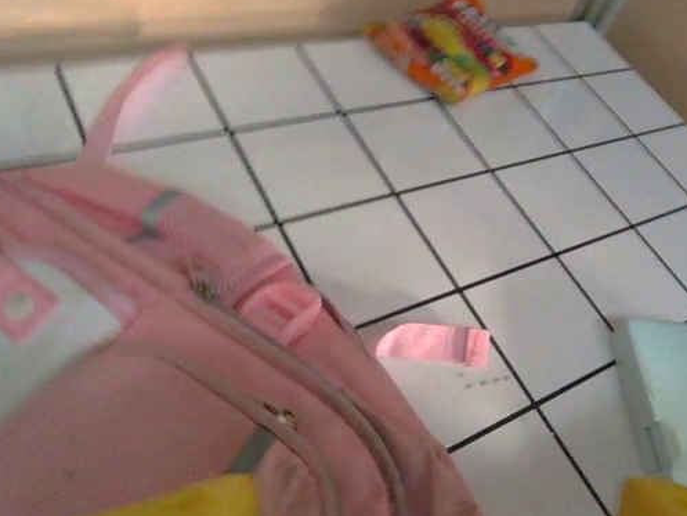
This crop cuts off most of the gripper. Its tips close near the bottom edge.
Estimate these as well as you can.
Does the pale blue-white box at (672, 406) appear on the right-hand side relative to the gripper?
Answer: yes
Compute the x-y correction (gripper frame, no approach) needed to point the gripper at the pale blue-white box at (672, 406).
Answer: right: 16.6 cm, down: 15.6 cm
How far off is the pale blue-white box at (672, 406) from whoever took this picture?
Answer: approx. 37.4 cm
